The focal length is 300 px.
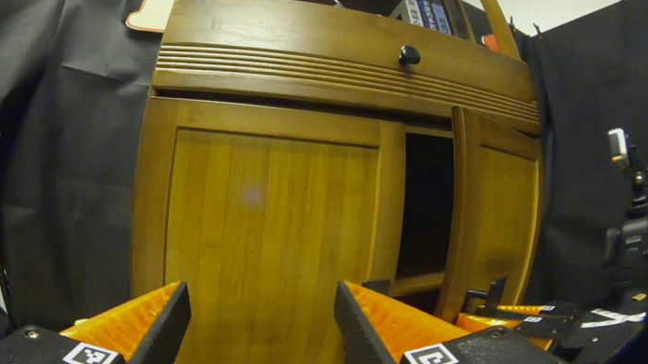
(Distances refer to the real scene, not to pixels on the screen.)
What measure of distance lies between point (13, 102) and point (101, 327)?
607mm

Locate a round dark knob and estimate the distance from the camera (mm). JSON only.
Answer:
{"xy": [408, 55], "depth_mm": 304}

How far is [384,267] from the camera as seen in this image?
31.1 cm

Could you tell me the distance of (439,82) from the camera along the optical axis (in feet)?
1.090

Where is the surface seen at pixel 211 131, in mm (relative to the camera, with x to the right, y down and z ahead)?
(-104, -53, 259)

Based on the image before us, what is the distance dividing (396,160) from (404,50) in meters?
0.141

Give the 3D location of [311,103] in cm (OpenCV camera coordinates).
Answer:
(-1.1, -9.0, 29.2)

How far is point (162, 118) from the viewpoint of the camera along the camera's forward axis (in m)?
0.244

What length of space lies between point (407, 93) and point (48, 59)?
722 mm

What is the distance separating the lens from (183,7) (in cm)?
25.8

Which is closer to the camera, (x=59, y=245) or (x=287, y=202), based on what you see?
(x=287, y=202)

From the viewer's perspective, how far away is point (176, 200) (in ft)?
0.821

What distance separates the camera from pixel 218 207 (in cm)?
26.3

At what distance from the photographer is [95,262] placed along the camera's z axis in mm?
549

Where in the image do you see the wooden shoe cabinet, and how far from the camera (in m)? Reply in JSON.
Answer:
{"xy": [321, 80], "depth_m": 0.290}

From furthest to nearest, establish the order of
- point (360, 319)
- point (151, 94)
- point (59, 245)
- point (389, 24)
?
point (59, 245) → point (389, 24) → point (151, 94) → point (360, 319)

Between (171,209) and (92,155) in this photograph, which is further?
(92,155)

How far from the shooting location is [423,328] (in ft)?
0.347

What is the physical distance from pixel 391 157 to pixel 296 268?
6.40 inches
